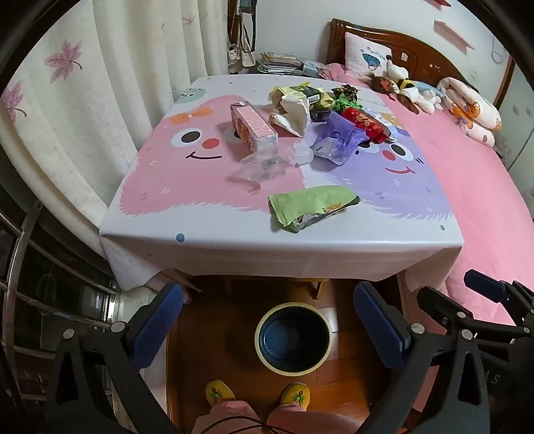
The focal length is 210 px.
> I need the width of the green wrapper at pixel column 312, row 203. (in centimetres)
4.7 cm
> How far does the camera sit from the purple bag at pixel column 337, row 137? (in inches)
12.9 in
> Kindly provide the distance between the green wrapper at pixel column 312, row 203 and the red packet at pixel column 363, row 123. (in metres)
0.259 m
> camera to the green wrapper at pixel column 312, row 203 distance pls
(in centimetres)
25.5 cm
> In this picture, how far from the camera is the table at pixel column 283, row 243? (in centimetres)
26.1 cm
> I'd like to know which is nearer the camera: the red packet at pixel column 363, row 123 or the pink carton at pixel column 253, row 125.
the pink carton
